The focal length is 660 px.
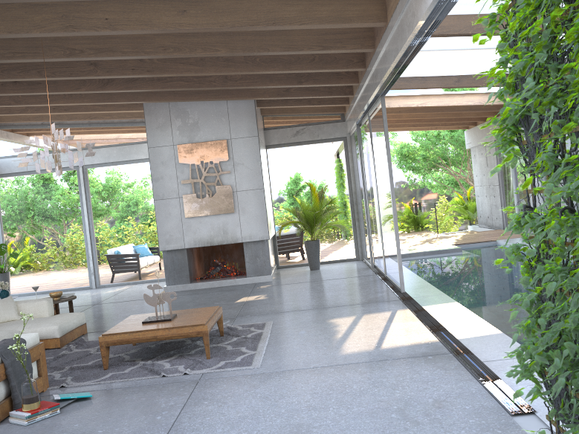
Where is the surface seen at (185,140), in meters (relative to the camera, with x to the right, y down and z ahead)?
(-1.91, -1.40, 12.12)

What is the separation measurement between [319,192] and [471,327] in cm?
802

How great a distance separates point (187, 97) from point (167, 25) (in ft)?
15.6

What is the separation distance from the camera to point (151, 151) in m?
12.1

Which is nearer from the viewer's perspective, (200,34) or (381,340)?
(381,340)

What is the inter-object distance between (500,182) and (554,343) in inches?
622

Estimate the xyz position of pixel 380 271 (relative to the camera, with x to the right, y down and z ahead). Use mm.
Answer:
(1606, 959, 11553)

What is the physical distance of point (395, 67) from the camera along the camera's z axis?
23.1 ft

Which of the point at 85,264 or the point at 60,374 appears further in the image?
the point at 85,264

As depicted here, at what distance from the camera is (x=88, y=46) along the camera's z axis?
7.98 meters

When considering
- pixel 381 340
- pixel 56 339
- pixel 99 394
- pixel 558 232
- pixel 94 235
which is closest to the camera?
pixel 558 232

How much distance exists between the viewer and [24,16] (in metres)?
6.81

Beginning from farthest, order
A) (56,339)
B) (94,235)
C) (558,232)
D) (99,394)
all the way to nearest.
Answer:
1. (94,235)
2. (56,339)
3. (99,394)
4. (558,232)

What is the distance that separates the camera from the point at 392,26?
21.0ft

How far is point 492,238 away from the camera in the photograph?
51.1ft

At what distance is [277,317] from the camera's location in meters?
8.23

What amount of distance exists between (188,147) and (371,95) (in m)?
4.30

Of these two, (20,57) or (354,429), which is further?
(20,57)

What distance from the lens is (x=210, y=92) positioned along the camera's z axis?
1148 cm

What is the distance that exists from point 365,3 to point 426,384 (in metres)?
3.93

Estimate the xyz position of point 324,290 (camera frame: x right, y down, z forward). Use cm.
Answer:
(54, 113, 1022)

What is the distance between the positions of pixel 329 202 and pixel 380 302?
15.8 ft

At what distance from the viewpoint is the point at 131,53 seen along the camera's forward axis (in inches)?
314
